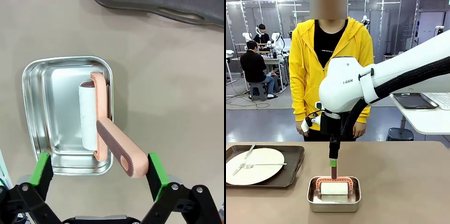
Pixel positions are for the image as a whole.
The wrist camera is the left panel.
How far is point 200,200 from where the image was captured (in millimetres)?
78

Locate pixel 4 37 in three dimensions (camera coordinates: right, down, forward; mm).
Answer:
(-192, -137, 243)

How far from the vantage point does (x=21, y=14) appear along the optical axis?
23.3cm

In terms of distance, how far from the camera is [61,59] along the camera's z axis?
0.694ft

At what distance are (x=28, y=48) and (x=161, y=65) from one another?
22.8 cm

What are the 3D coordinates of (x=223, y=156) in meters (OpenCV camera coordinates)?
(0.264, 0.103, 0.332)

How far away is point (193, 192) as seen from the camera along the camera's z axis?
0.085m

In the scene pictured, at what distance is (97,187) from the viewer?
1.126 ft

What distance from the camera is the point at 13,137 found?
0.302 meters

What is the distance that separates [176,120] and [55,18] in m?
0.276

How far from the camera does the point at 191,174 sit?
0.341 m

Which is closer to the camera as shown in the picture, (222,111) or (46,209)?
(46,209)

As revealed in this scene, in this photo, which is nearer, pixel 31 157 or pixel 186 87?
pixel 186 87

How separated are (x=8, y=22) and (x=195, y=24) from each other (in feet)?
1.041

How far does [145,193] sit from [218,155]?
7.46 inches

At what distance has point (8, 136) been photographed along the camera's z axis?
301 millimetres

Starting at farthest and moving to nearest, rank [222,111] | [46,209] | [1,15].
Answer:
1. [222,111]
2. [1,15]
3. [46,209]
